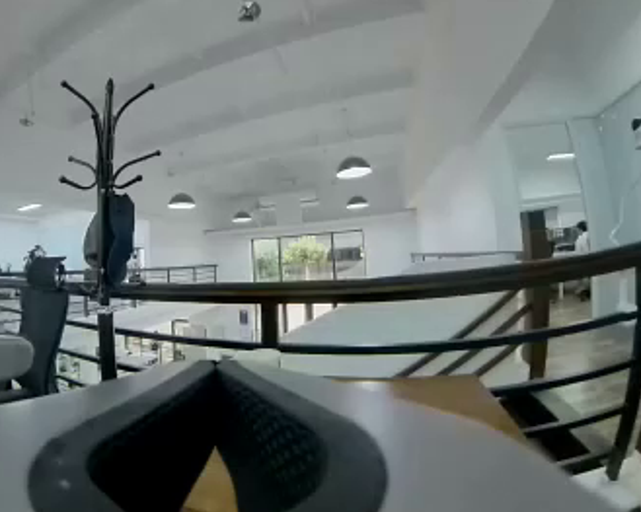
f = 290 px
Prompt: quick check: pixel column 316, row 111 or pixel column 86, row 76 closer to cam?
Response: pixel column 86, row 76

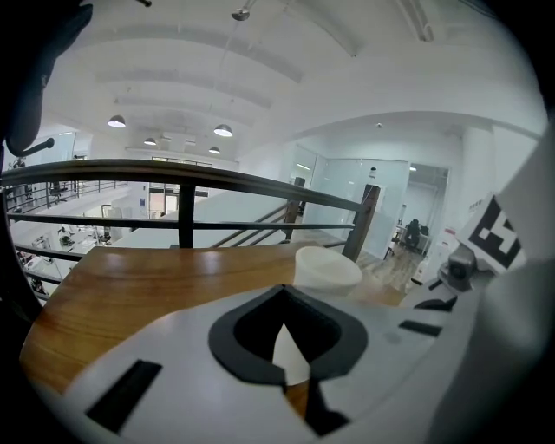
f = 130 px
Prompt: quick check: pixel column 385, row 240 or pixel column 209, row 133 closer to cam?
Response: pixel column 385, row 240

